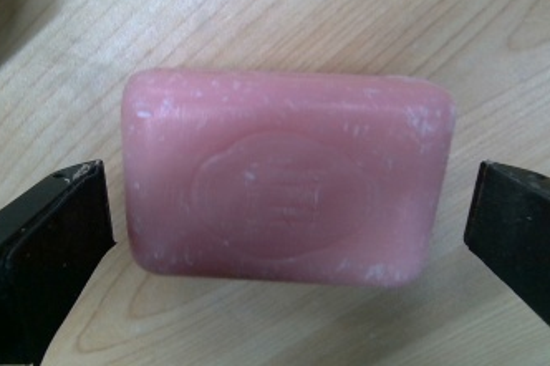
For my lab report, what is the width of the pink soap bar in cm? Just the number.
6.2
i need the depth for the pink soap bar
In cm, please. Just the number.
6.4
